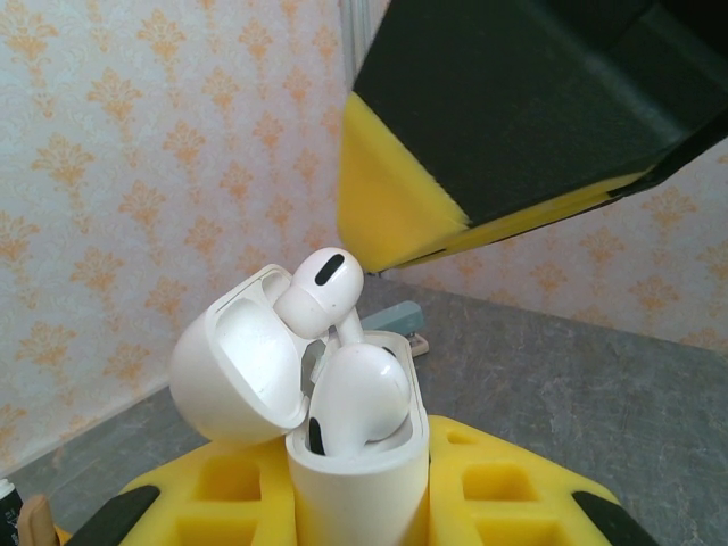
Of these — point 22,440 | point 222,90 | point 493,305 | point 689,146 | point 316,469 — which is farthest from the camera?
point 493,305

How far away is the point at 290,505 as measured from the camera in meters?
0.07

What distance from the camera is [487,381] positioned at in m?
0.52

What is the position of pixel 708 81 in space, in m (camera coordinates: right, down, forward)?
(0.053, -0.029, 0.068)

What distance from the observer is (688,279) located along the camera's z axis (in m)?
0.58

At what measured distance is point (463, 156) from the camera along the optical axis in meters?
0.08

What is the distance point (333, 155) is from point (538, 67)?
0.75 meters

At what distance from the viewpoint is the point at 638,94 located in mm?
68

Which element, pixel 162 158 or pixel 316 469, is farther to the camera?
pixel 162 158

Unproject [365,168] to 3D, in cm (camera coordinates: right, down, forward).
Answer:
(0.1, -2.1, 9.1)

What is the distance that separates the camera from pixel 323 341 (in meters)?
0.09

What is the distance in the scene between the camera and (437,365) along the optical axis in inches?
22.12

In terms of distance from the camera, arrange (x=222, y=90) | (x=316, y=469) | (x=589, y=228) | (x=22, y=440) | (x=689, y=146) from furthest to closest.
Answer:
(x=589, y=228)
(x=222, y=90)
(x=22, y=440)
(x=689, y=146)
(x=316, y=469)

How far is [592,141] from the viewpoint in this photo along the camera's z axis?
0.07m

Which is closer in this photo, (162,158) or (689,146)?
(689,146)

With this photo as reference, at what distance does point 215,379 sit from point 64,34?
0.55m

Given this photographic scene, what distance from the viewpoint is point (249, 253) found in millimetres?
685

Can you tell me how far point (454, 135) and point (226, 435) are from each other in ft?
0.21

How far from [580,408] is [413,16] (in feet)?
1.58

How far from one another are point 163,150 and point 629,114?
57.8 centimetres

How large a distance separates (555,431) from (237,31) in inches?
24.76

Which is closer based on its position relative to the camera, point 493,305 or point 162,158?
point 162,158

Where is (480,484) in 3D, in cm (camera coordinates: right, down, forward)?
(2.1, 3.6, 7.7)
